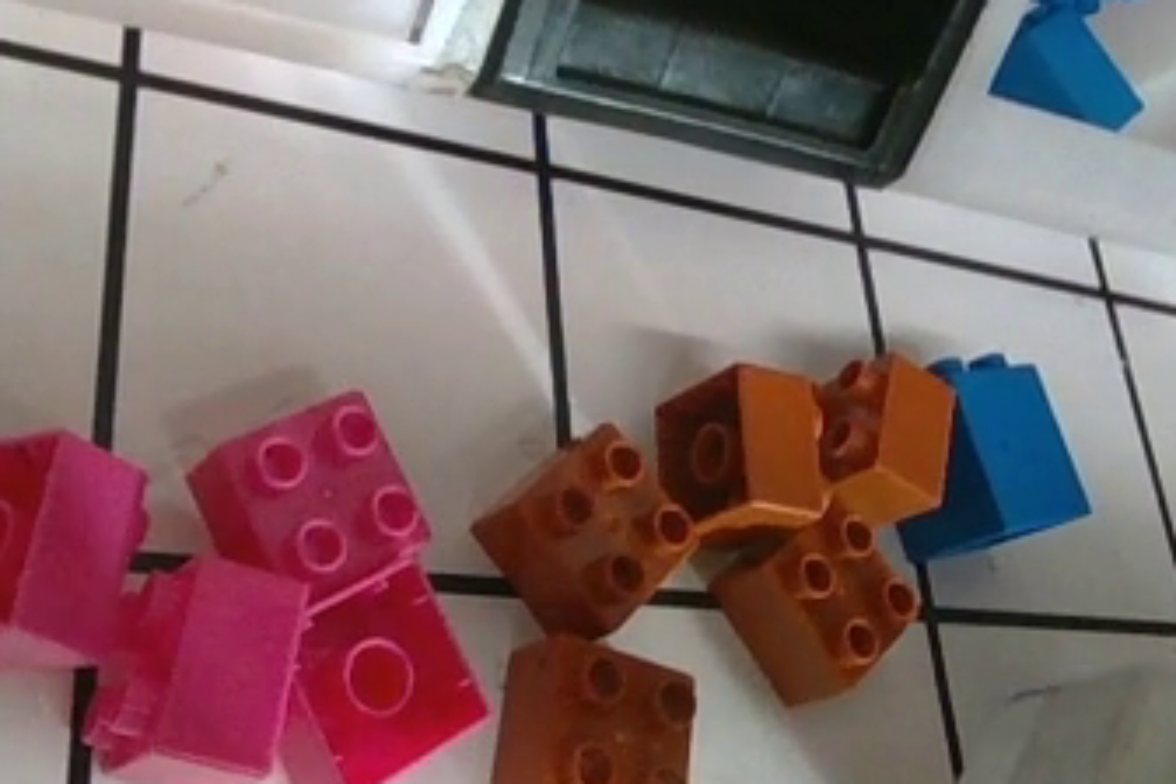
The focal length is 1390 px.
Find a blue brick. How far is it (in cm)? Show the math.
Pixel: (1013, 477)
Edge pixels: (944, 360), (1001, 541)
Size in pixels = sqrt((1001 - 944)^2 + (541 - 360)^2) = 190 px
Actual size: about 4.3 cm
Distance = focal length * actual size / size in pixels = 1390 * 4.3 / 190 = 31.5 cm
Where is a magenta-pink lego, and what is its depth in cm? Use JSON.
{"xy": [33, 523], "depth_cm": 21.0}
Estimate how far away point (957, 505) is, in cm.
32.2
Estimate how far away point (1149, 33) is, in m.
0.42
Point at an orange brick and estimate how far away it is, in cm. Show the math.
Pixel: (593, 750)
Edge pixels: (502, 728), (686, 755)
Size in pixels = sqrt((686 - 502)^2 + (755 - 728)^2) = 186 px
Actual size: about 3.5 cm
Distance = focal length * actual size / size in pixels = 1390 * 3.5 / 186 = 26.2 cm
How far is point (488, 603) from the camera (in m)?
0.28
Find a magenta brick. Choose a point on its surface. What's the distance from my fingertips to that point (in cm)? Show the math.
Where the fingertips would meet: at (500, 746), depth: about 9.4 cm
Magenta brick: at (390, 691), depth: about 23.7 cm
Forward = object depth - fingertip depth = 23.7 - 9.4 = 14.3 cm
Right of the fingertips: about -1.7 cm
Down from the fingertips: about 4.3 cm
Distance = sqrt(forward^2 + right^2 + down^2) = sqrt(14.3^2 + (-1.7)^2 + 4.3^2) = 15.0 cm
